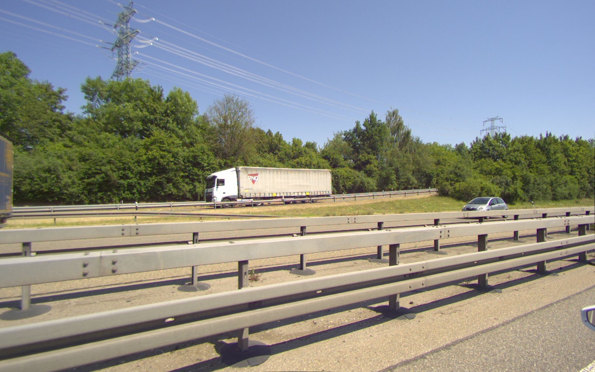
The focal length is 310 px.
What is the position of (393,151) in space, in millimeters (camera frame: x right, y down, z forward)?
(20194, -7677, 65943)

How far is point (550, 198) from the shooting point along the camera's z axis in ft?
192

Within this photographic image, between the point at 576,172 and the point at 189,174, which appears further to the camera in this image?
the point at 576,172

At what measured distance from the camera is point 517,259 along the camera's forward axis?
4.76 metres

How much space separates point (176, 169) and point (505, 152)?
57082 mm

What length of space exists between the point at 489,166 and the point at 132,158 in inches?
2151

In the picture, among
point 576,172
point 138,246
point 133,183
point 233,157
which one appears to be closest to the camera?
point 138,246

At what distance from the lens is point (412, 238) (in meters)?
3.91

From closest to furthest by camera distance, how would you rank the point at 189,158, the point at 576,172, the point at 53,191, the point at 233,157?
the point at 53,191 < the point at 189,158 < the point at 233,157 < the point at 576,172

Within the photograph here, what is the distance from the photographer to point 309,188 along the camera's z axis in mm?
38055

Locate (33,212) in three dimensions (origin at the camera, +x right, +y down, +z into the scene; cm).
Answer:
(-998, 86, 1141)

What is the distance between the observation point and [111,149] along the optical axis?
110 ft

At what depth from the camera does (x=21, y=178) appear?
37.0 ft

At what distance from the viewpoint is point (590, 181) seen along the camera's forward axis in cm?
7027

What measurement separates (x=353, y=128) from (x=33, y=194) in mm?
58548

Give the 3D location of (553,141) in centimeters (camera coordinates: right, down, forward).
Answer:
(5651, -995, 6784)

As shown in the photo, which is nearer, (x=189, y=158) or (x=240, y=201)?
(x=240, y=201)

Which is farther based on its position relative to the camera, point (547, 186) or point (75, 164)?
point (547, 186)

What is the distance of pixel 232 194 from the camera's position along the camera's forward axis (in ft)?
103

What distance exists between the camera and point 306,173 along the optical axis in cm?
3792

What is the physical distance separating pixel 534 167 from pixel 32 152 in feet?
234

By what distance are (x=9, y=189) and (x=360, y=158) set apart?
53.6 m

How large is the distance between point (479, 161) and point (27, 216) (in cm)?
6176
